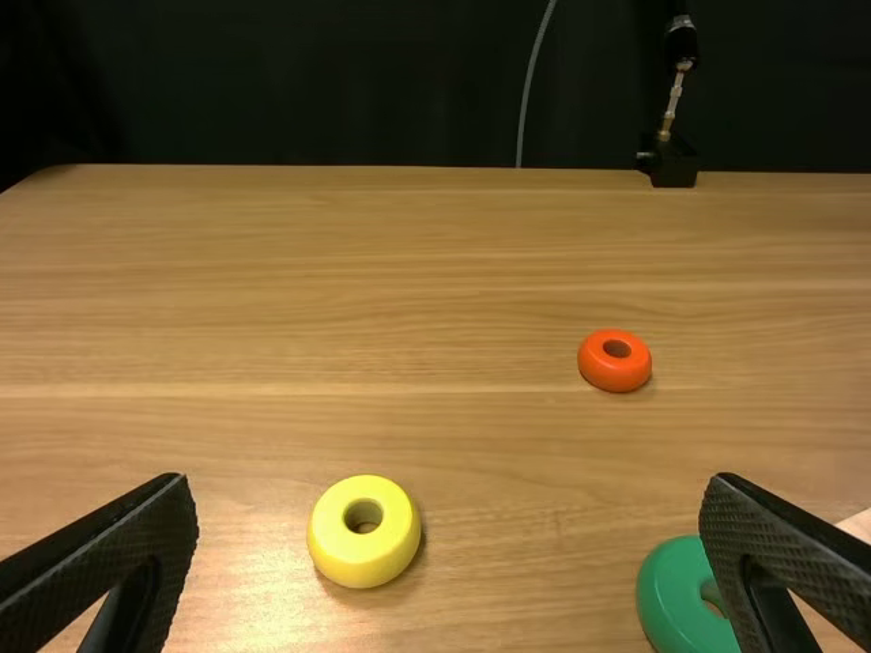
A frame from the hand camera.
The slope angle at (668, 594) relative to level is 11°.
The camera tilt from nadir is 52°.
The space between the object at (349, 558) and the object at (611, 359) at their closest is 13.8 cm.
